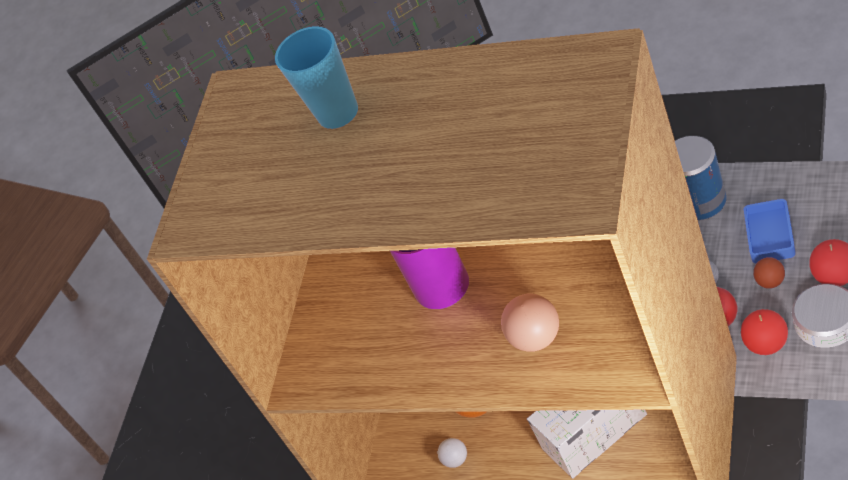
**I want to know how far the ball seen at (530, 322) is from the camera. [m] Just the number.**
1.69

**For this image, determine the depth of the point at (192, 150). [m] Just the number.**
1.67

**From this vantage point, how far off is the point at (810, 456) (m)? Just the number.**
2.91

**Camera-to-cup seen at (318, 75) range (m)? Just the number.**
1.55

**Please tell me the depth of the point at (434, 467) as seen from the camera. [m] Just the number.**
2.06

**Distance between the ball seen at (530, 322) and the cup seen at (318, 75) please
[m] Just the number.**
0.38

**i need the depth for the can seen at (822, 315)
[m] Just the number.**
1.98

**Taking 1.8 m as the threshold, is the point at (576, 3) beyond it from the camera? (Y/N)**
Y

